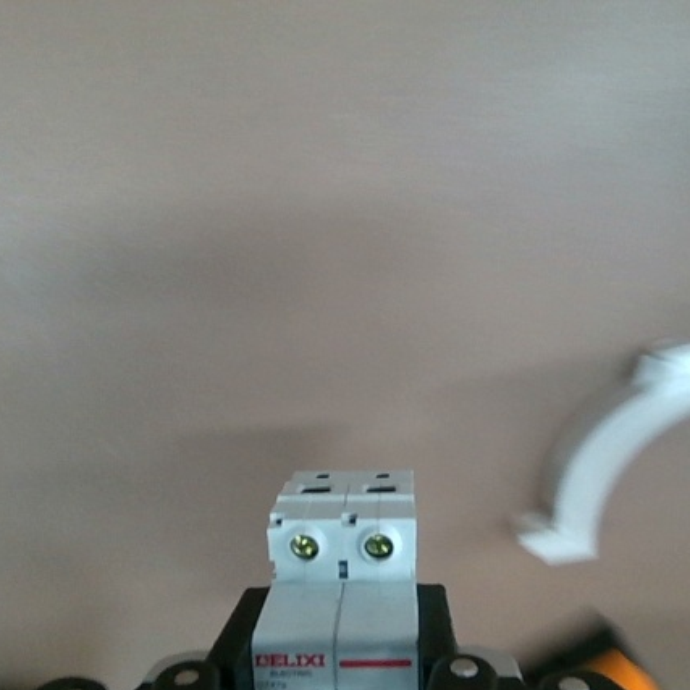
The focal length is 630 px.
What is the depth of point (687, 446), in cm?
26.5
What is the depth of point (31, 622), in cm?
29.1
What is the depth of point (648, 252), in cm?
24.0
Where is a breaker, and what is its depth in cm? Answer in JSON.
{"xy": [338, 622], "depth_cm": 13.8}
